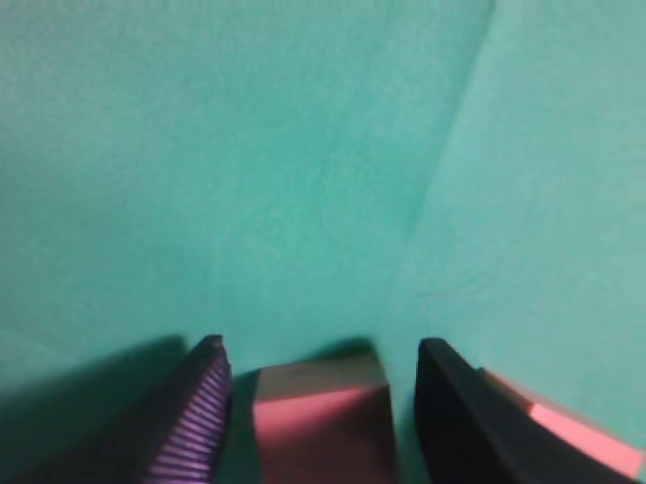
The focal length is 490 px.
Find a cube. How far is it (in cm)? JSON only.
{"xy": [323, 425], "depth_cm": 10.7}
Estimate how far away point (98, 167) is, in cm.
13.6
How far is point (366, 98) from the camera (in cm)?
13.9
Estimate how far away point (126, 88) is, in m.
0.137
